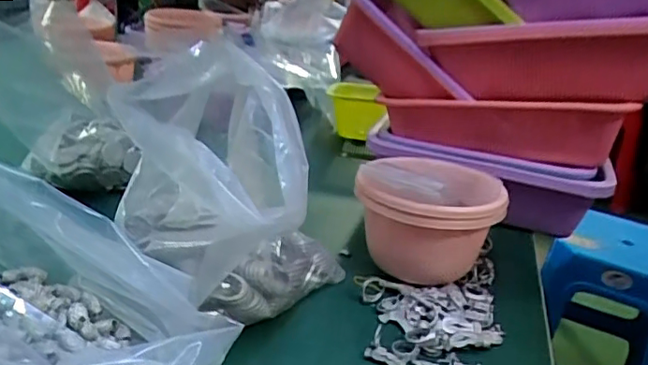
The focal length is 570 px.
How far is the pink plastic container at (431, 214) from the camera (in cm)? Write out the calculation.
Endpoints: (356, 197), (509, 198)
Real size ≈ 15.4 cm
Apparent size = √((509 - 356)² + (198 - 197)²) = 153 px
Distance from the camera = focal length · real size / apparent size = 570 · 15.4 / 153 = 57.4 cm
